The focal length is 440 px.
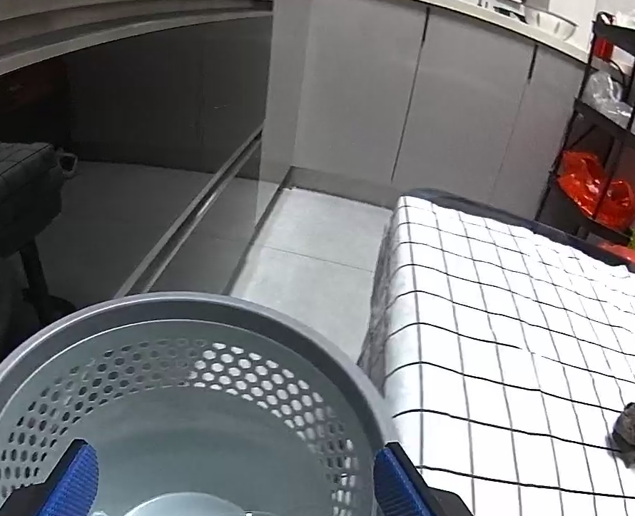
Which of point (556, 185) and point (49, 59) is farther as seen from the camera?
point (556, 185)

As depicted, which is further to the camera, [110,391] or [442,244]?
[442,244]

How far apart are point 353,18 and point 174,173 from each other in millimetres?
1020

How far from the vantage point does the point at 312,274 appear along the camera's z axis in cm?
116.2

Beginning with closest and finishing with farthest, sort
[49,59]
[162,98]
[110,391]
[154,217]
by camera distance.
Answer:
[49,59] < [110,391] < [162,98] < [154,217]

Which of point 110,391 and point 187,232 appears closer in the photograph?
point 110,391

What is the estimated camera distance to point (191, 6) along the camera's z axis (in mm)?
437

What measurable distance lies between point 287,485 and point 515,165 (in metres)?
1.361

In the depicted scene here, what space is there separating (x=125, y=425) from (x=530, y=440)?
0.337 m

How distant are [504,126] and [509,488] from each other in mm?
1323

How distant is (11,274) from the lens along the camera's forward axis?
24.0 cm

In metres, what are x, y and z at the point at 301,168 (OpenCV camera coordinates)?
(-0.050, -0.318, 1.530)

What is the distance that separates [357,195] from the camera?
1551mm

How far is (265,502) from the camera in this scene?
382mm

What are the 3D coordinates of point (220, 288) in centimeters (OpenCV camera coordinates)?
(-19.9, 6.2, 88.9)

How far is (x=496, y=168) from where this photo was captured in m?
1.404

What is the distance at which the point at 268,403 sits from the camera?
33.8 centimetres

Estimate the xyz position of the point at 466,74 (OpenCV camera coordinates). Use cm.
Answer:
(49.0, -59.3, 126.3)

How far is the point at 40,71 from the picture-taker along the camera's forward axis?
22.5cm

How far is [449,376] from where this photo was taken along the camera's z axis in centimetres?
32.7

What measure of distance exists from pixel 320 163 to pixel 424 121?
1.285 ft

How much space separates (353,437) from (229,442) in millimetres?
154

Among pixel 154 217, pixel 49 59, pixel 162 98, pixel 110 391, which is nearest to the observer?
pixel 49 59
